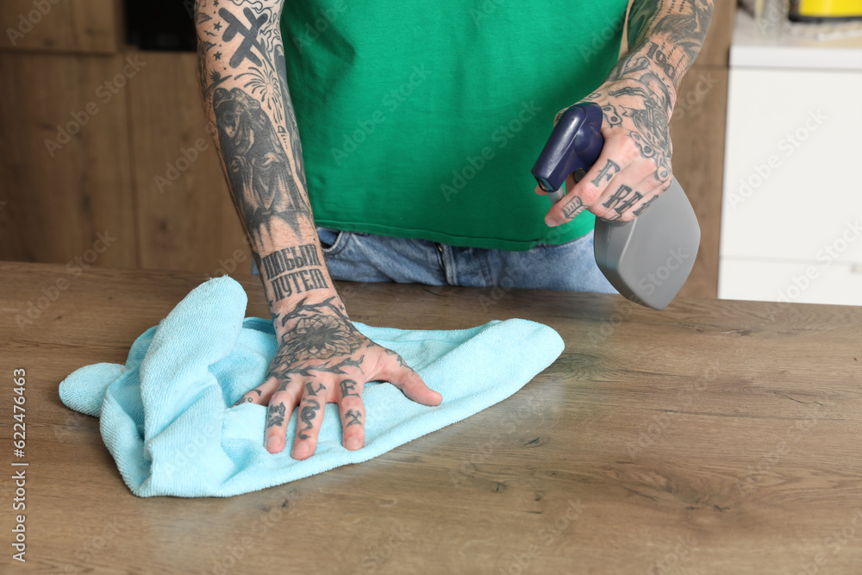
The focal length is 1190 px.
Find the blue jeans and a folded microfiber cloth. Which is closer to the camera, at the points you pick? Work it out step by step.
Blue jeans: at (462, 264), depth ≈ 127.5 cm
Folded microfiber cloth: at (235, 359), depth ≈ 97.5 cm
Comparison: 97.5 < 127.5
Closer to the camera: folded microfiber cloth
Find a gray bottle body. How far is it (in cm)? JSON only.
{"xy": [651, 249], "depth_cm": 104.4}
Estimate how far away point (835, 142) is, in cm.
184.0
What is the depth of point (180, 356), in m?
0.918
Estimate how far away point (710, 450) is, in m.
0.885
